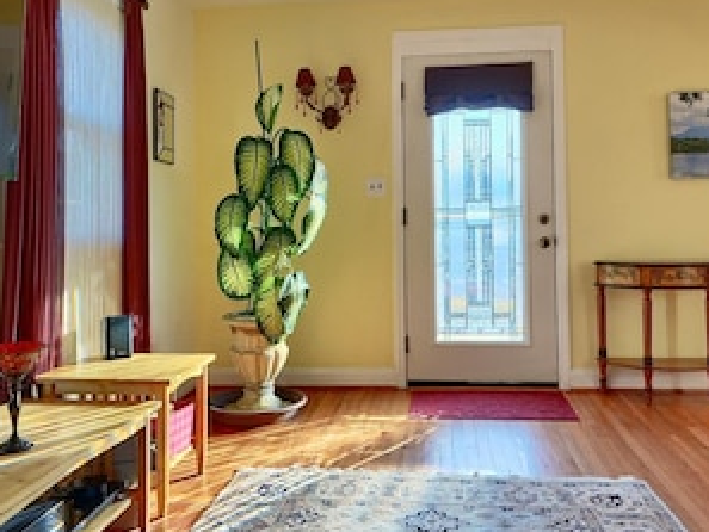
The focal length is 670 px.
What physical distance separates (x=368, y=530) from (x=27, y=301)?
1363 mm

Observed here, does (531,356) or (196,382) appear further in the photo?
(531,356)

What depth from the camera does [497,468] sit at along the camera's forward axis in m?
2.79

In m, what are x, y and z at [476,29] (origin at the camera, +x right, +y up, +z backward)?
(0.75, 1.47, -4.00)

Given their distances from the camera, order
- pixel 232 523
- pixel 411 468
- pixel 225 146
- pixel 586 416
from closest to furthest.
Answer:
pixel 232 523 < pixel 411 468 < pixel 586 416 < pixel 225 146

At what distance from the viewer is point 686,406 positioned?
3653 millimetres

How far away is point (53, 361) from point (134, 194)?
974 millimetres

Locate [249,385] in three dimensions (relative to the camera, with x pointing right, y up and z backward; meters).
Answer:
(-0.55, -0.62, -3.58)

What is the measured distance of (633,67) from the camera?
3.91 meters

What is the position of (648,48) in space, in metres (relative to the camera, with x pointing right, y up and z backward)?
(1.77, 1.31, -3.89)

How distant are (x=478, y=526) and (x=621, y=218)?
7.89ft

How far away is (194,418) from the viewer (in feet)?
9.37

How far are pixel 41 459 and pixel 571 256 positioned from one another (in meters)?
3.16

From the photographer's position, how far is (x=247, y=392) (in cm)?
360

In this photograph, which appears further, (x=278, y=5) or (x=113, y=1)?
(x=278, y=5)

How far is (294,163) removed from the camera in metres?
3.43

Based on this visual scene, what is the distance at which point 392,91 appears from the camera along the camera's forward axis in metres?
4.08

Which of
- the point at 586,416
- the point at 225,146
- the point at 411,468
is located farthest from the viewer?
the point at 225,146

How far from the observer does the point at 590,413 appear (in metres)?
3.56

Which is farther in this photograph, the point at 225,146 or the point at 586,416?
the point at 225,146

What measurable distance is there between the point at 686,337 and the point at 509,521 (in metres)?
2.27

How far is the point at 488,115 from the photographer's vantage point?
13.3ft

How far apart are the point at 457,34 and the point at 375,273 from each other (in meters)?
1.57
